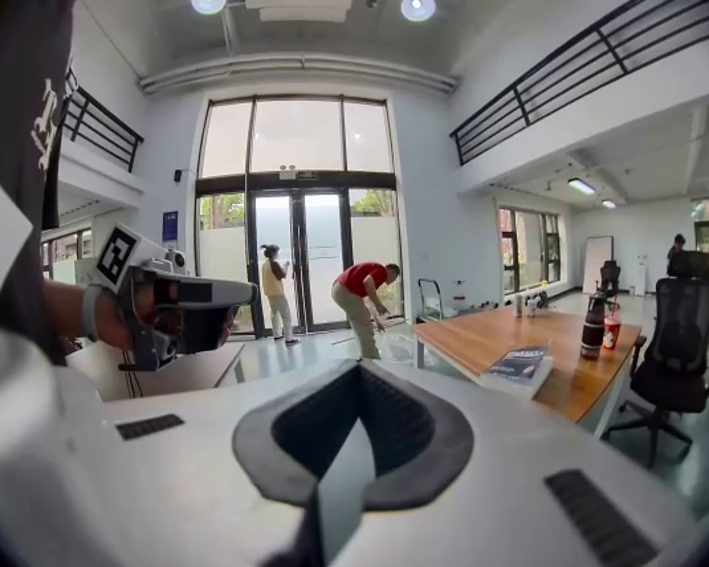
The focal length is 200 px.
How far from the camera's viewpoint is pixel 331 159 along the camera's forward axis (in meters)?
3.191

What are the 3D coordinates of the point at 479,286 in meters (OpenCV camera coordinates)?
(2.510, 0.103, 3.666)

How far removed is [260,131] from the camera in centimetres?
286.5

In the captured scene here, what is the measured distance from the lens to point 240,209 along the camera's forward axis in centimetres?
301.5

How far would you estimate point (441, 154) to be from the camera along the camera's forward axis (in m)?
3.265

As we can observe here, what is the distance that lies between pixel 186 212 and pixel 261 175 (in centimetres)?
139.1

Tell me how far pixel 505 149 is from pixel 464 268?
7.224 ft

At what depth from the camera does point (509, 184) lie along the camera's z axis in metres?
3.337

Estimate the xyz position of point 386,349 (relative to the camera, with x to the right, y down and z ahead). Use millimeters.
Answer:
(430, 901, 2681)

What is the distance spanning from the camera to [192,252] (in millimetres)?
2816

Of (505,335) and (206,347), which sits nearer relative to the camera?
(206,347)

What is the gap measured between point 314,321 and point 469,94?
5.254 m

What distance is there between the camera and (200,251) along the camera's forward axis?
9.719 ft

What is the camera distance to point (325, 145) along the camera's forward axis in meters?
3.136

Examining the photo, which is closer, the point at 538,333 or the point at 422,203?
the point at 538,333

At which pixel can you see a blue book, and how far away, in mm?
[517, 366], 540 mm

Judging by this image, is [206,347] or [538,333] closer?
[206,347]

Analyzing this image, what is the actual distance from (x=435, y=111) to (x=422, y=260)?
10.573ft
